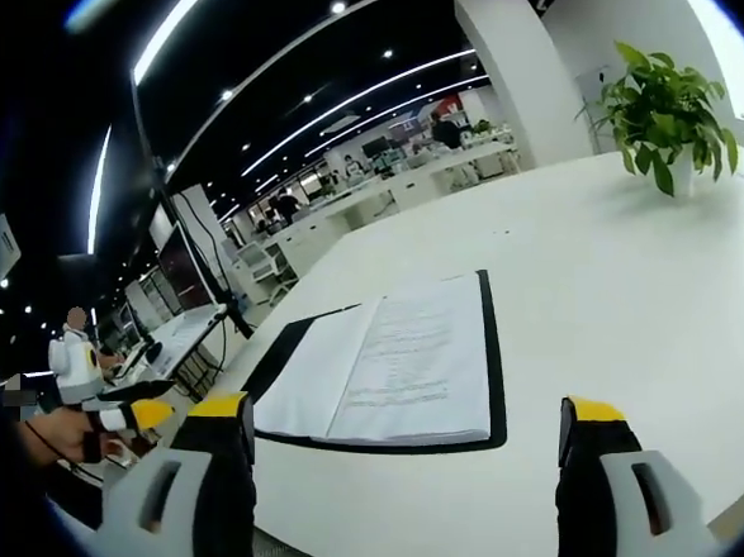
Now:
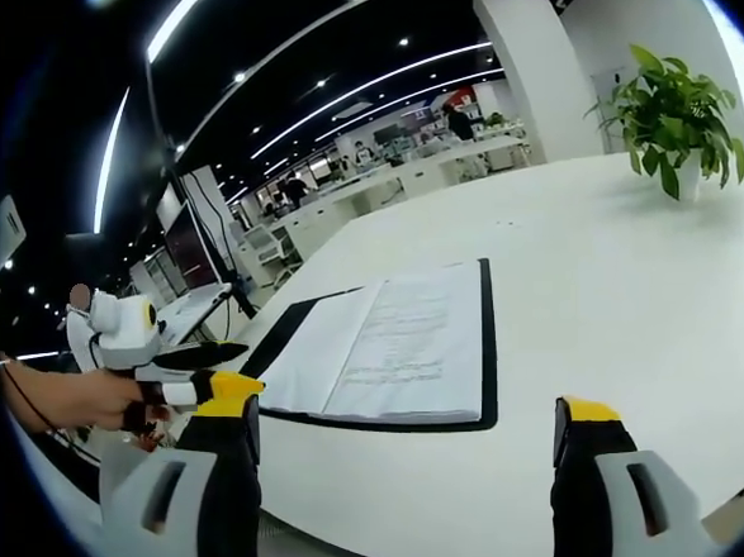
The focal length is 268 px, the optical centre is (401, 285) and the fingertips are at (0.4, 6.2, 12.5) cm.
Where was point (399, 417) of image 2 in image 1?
[406, 439]
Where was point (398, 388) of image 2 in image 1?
[403, 409]
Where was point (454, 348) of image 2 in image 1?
[458, 365]
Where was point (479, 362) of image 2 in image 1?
[485, 379]
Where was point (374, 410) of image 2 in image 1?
[380, 433]
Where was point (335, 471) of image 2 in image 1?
[342, 495]
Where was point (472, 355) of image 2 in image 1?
[477, 371]
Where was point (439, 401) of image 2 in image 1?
[446, 422]
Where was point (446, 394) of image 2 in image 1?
[453, 414]
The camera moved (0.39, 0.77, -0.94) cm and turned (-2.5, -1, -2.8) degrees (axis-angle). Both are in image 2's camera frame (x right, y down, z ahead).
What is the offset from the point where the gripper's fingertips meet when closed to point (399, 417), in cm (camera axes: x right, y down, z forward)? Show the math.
In image 1: (406, 439)
Lens distortion: too large to triangulate
Depth by eye ≈ 24.9 cm
Right of the camera ≈ -0.1 cm
Down from the camera ≈ 13.4 cm
Offset = (right, down, depth) − fingertips = (-0.1, 13.4, 24.9) − (0.4, 6.2, 12.5) = (-0.5, 7.2, 12.4) cm
Would the fingertips close on that exact spot? no
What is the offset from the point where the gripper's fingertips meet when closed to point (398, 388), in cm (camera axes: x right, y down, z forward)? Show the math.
In image 1: (403, 409)
Lens distortion: small
With the camera's turn undone = (403, 409) rotated by (2.5, 1, 2.8) degrees = (402, 395)
Parallax in y = 395 − 388 = 7 px, too small to triangulate
Depth by eye ≈ 28.3 cm
Right of the camera ≈ -0.3 cm
Down from the camera ≈ 11.4 cm
Offset = (right, down, depth) − fingertips = (-0.3, 11.4, 28.3) − (0.4, 6.2, 12.5) = (-0.7, 5.2, 15.8) cm
Would the fingertips close on that exact spot? no
